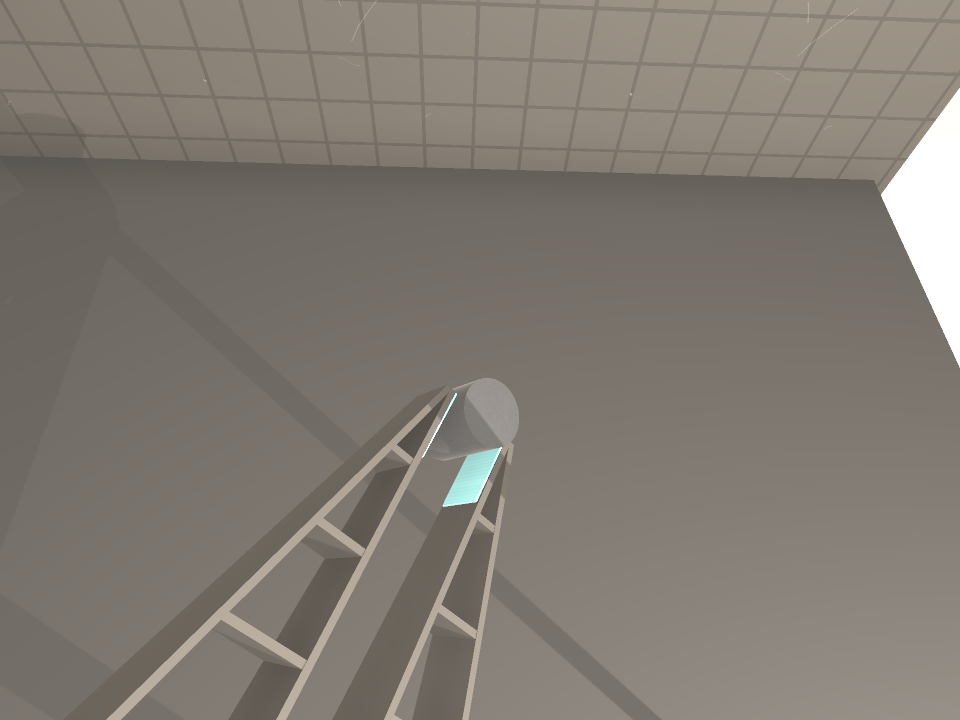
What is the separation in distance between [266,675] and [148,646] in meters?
0.027

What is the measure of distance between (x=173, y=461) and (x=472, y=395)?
0.191 metres

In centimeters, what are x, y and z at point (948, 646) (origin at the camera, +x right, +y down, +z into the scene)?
(19.9, 12.2, 28.3)

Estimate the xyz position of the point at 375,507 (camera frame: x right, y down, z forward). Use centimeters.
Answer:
(-2.8, 3.9, 17.5)

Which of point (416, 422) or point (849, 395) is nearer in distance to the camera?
point (416, 422)

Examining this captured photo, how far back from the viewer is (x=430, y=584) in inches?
7.01

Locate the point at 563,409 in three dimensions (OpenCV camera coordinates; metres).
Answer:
(0.042, 0.025, 0.337)

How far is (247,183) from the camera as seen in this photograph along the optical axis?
0.413 metres

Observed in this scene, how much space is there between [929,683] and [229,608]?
286 millimetres

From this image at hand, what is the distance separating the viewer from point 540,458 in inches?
12.67

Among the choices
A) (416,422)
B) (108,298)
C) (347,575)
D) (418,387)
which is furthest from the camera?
(108,298)

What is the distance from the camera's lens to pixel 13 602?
0.277 meters

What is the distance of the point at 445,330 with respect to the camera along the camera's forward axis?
0.360 metres

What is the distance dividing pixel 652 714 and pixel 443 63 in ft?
1.090

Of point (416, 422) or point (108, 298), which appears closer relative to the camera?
point (416, 422)

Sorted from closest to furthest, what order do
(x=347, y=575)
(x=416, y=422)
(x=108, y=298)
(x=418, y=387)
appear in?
(x=347, y=575) → (x=416, y=422) → (x=418, y=387) → (x=108, y=298)

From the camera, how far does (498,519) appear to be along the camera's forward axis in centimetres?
19.2

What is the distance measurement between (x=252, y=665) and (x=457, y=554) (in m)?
0.142

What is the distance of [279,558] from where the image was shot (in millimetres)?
148

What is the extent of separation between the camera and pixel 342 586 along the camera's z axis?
0.519 feet

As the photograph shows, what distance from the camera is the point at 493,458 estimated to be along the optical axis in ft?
0.651
